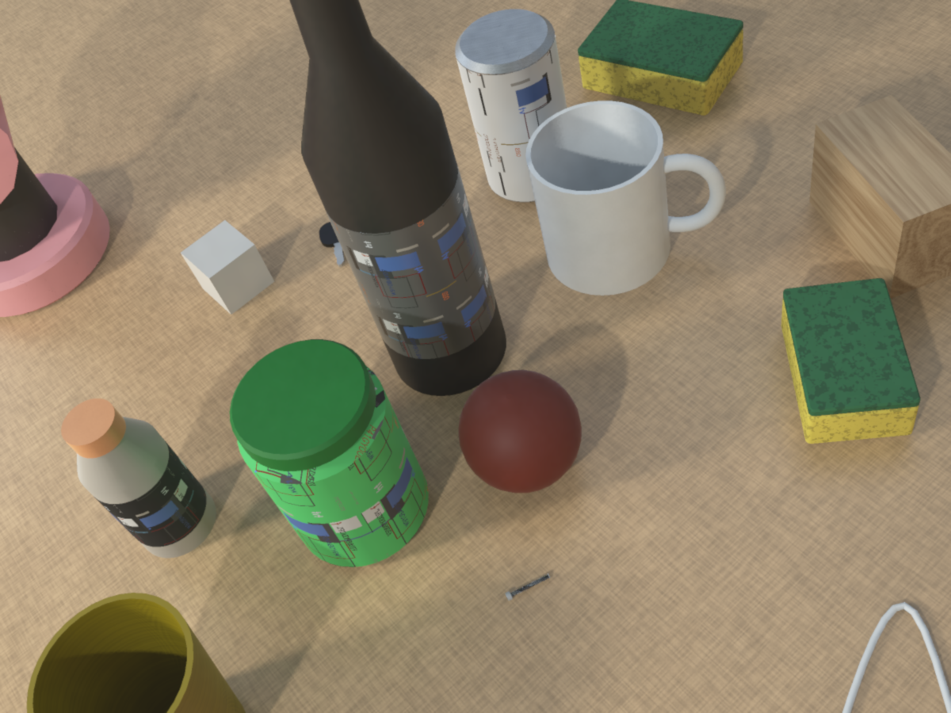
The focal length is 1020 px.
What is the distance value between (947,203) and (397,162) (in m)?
0.313

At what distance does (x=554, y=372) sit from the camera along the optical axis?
64.0 centimetres

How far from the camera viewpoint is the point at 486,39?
2.168 ft

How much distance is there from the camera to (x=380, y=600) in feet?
1.869

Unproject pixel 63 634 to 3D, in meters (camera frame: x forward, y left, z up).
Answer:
(0.483, 0.196, -0.132)

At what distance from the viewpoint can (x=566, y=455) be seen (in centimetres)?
55.5

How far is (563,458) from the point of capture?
554 mm

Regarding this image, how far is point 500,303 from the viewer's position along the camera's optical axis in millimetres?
684

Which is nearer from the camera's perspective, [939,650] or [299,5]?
[299,5]

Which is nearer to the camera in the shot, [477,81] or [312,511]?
[312,511]

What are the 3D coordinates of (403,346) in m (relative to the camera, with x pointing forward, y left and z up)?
(0.612, 0.043, 0.006)

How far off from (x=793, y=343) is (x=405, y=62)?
450 millimetres

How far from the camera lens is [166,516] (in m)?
0.583

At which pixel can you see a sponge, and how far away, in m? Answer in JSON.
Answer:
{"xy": [662, 55], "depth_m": 0.747}

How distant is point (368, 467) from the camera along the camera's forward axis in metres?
0.517

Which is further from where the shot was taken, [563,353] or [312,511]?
[563,353]

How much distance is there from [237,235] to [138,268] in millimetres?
109

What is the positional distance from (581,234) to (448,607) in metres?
0.238
